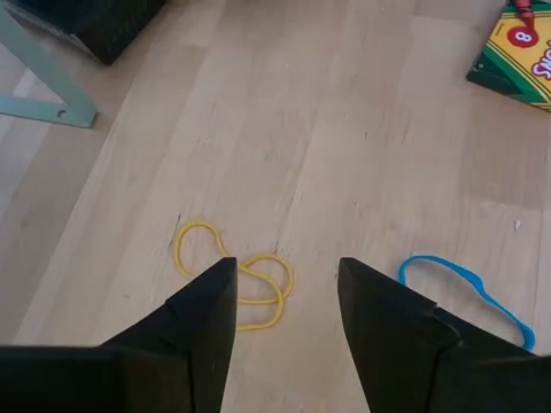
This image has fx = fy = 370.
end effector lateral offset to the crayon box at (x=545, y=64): Right: 0.173 m
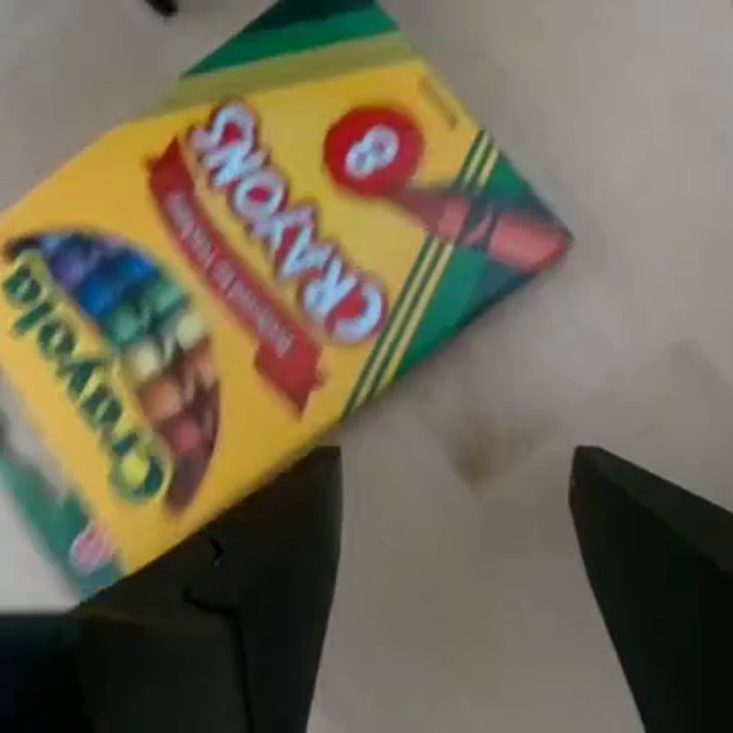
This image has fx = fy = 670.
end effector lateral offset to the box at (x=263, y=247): Left: 0.036 m
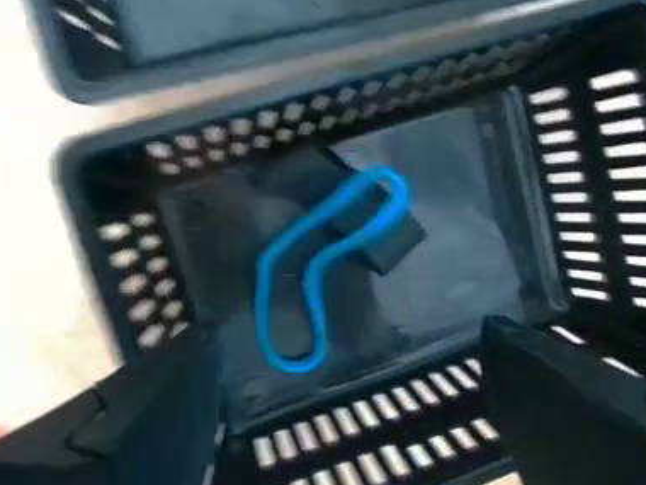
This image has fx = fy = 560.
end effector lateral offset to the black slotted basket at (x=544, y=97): Right: 0.067 m
